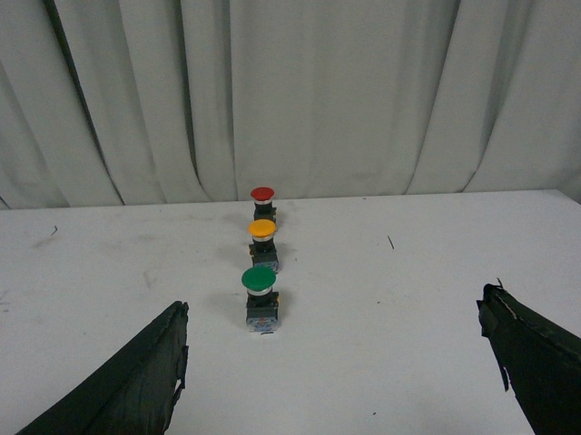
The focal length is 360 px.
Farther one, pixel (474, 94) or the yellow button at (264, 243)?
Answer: pixel (474, 94)
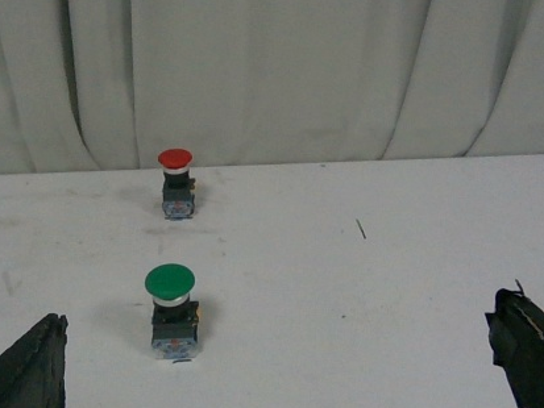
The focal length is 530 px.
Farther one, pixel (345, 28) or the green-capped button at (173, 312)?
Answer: pixel (345, 28)
